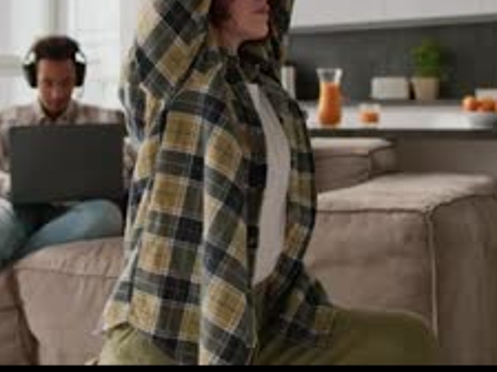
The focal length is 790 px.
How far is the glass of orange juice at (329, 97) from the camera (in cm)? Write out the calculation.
Edge pixels: (329, 67), (329, 127)
Actual span ≈ 19.7 cm
Span in pixels = 127 - 67 = 60 px
Depth = focal length × actual span / span in pixels = 790 × 19.7 / 60 = 259.4 cm
